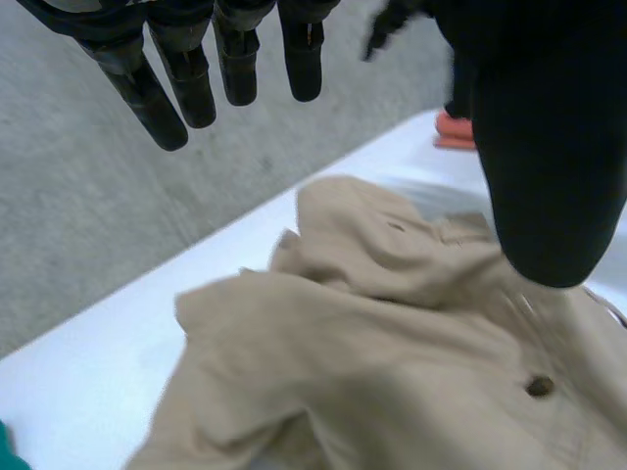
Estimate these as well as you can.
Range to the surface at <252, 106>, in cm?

about 74.4 cm

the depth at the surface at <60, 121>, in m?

about 0.596 m

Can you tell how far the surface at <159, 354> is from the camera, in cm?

about 48.9 cm

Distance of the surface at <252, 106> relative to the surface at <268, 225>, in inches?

about 9.4 in

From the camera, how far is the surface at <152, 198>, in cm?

about 70.0 cm

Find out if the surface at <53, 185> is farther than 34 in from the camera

nope

